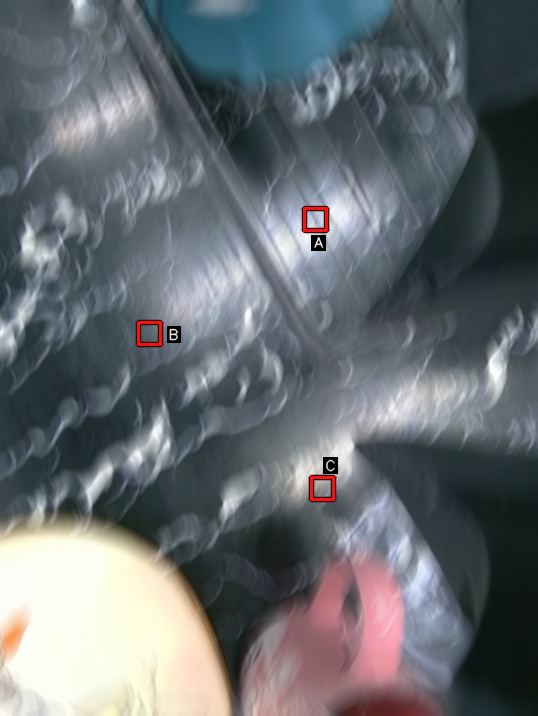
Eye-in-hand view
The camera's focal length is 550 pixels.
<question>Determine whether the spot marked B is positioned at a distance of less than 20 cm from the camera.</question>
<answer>no</answer>
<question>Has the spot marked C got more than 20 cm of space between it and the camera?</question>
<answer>yes</answer>
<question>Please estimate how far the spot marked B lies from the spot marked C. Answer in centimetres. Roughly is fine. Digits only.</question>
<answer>14</answer>
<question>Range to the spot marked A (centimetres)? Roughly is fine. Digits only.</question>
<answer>35</answer>
